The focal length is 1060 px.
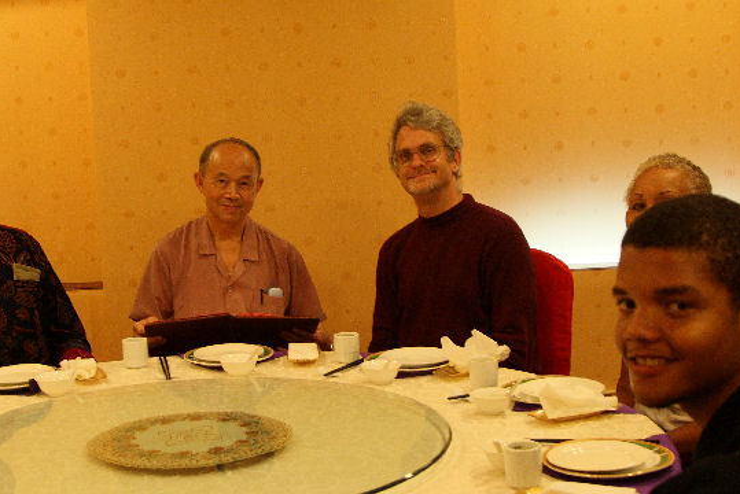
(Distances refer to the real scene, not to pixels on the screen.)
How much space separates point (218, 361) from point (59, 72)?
8.79ft

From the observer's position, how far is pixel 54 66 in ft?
16.7

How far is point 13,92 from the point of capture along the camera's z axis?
5104mm

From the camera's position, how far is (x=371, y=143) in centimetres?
472

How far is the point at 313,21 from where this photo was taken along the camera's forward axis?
15.4 ft

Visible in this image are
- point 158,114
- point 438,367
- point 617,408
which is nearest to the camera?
point 617,408

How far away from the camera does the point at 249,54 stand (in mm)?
4699

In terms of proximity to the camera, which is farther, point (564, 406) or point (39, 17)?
point (39, 17)

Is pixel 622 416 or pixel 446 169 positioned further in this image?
pixel 446 169

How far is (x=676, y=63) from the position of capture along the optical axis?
16.6ft

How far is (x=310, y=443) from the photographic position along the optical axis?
2195mm

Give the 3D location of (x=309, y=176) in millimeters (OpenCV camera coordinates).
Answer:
(-273, -319, 4739)

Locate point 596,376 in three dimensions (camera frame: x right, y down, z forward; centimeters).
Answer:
(103, 59, 494)

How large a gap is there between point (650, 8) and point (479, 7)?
0.80 meters

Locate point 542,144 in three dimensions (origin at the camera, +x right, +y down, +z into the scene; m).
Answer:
(0.82, -0.49, 5.08)

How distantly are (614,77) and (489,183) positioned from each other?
0.77m

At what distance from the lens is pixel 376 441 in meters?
2.21

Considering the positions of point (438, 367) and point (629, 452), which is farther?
point (438, 367)

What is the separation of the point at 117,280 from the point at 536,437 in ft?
9.72

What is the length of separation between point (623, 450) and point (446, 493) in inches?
14.4

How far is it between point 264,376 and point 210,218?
1.13 m

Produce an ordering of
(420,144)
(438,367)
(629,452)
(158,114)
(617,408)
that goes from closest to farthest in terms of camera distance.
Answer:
(629,452) → (617,408) → (438,367) → (420,144) → (158,114)

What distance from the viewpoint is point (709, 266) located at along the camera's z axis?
139 cm
